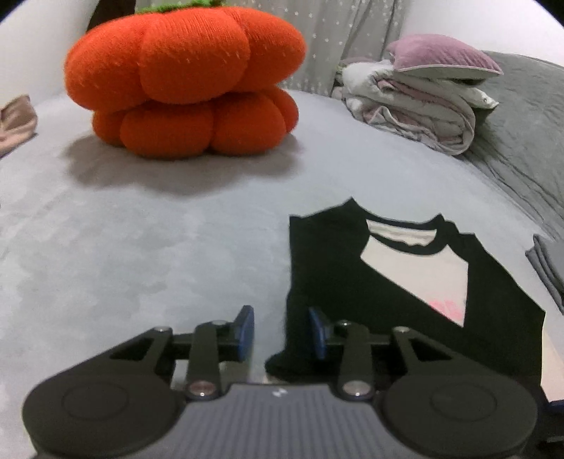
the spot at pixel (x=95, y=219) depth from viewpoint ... 20.8 cm
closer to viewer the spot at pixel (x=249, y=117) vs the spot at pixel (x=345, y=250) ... The spot at pixel (x=345, y=250)
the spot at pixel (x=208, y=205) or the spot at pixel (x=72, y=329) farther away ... The spot at pixel (x=208, y=205)
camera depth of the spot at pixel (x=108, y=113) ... 28.9 cm
